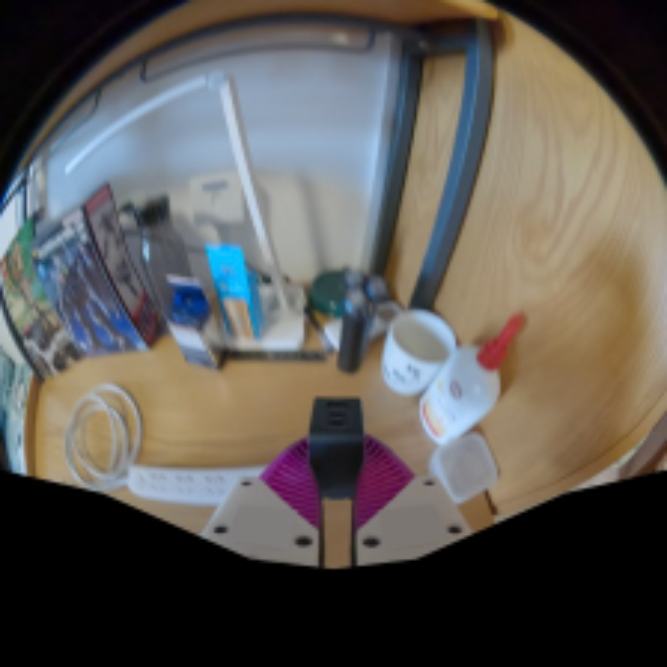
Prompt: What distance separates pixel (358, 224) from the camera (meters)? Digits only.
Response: 0.499

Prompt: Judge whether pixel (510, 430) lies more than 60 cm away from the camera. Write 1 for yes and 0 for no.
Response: 0

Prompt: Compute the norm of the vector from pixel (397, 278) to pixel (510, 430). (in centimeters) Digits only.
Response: 35.1

